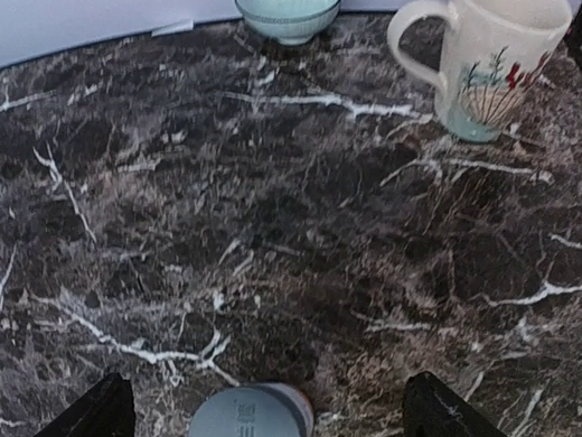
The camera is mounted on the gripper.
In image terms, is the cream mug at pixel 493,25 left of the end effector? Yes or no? No
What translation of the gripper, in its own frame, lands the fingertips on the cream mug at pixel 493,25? Right: 14.1 cm, then up: 10.4 cm, then forward: 16.2 cm
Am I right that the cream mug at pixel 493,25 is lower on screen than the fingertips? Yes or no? No
